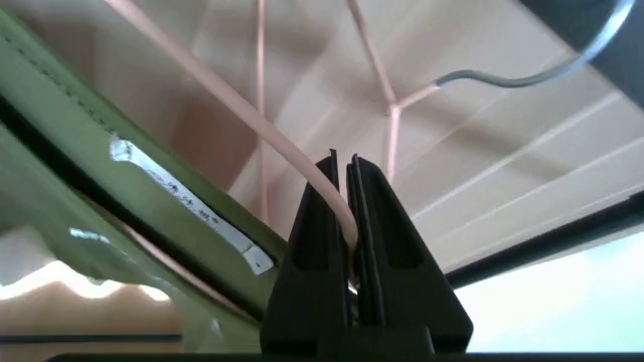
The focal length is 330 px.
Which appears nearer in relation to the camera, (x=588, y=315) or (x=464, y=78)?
(x=464, y=78)

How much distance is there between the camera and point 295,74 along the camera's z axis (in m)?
0.38

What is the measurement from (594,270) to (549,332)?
232mm

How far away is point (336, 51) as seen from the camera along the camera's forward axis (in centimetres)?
35.5

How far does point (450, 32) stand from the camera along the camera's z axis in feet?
1.12

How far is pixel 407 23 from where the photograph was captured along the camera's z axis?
1.086 ft

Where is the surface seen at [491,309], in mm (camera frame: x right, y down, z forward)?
(576, 430, 1093)

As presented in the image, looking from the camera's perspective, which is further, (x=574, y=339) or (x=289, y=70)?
(x=574, y=339)

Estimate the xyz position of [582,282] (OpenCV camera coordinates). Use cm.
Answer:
(73.3, 28.2, 90.6)

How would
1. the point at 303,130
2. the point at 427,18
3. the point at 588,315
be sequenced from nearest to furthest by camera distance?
the point at 427,18 < the point at 303,130 < the point at 588,315

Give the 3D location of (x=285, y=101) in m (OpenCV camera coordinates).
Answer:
(-0.044, -0.101, 0.407)

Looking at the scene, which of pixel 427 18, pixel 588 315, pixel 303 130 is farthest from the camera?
pixel 588 315

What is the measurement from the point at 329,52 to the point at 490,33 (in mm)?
172

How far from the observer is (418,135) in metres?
0.48

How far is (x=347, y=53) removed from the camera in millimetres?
358

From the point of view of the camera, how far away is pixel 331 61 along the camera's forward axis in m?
0.36

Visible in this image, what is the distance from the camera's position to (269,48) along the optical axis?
13.46 inches

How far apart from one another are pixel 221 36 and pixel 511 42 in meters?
0.31

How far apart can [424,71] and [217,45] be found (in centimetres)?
23.4

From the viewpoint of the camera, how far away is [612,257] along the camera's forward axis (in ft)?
2.79

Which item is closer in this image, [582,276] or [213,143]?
[213,143]

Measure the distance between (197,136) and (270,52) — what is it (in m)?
0.19

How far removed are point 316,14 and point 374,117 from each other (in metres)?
0.17
